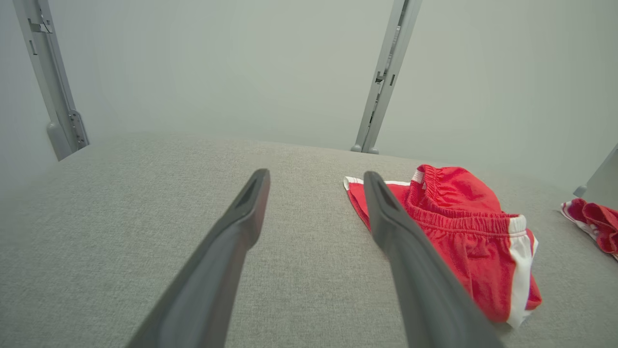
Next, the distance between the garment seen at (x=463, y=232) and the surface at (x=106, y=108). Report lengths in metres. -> 1.035 meters
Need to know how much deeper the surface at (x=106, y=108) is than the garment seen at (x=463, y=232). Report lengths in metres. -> 0.559 meters
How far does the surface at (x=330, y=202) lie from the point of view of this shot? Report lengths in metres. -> 0.329 meters
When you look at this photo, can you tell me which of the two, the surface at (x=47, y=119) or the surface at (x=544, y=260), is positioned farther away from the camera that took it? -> the surface at (x=47, y=119)
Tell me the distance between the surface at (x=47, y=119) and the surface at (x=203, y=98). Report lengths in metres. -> 0.438 meters
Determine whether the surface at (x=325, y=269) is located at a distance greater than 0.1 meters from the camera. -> yes
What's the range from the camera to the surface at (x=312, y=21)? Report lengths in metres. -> 0.675 meters
